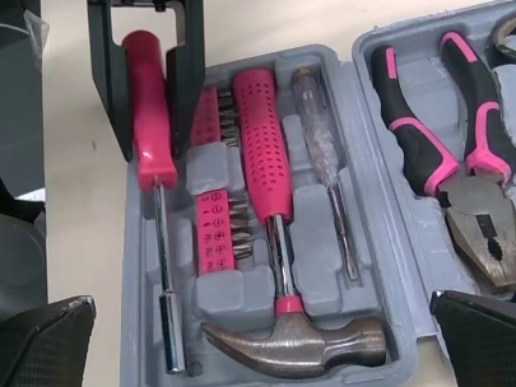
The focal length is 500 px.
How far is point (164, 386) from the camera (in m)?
0.21
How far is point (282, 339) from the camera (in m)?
0.20
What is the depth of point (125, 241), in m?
0.24
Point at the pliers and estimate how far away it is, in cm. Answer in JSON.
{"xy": [480, 217], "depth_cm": 20.8}
